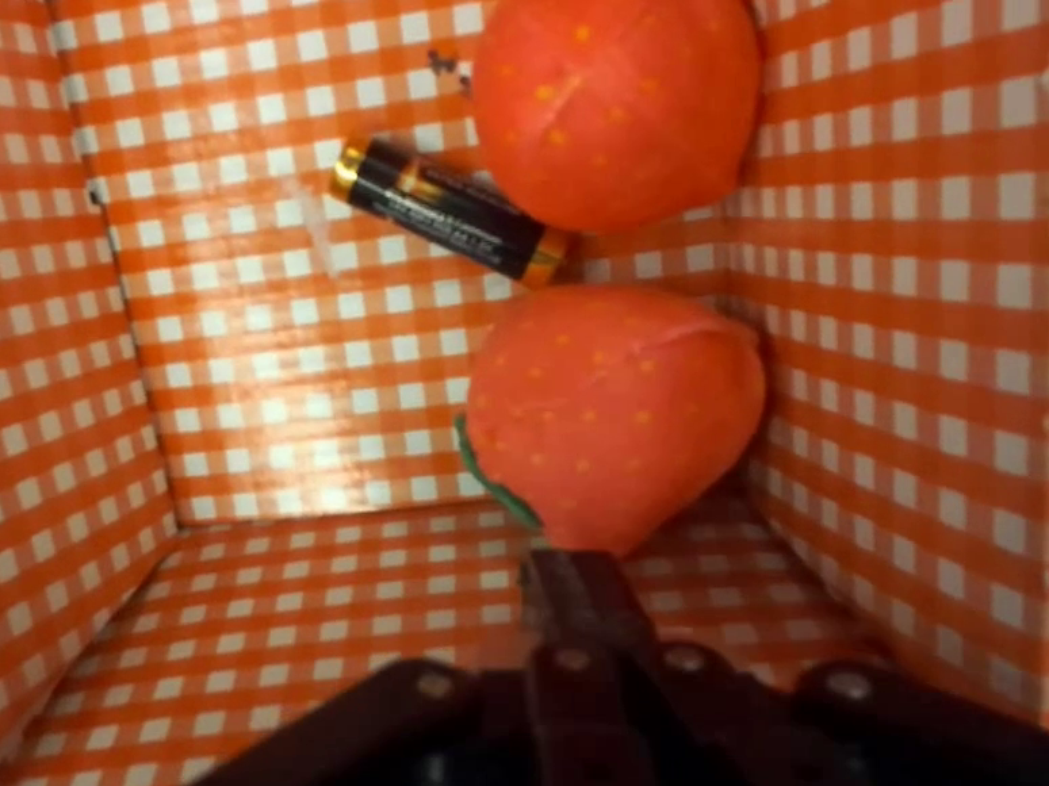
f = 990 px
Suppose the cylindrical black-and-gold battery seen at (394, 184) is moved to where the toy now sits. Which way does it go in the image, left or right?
Right

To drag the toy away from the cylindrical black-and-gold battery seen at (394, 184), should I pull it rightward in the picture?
Yes

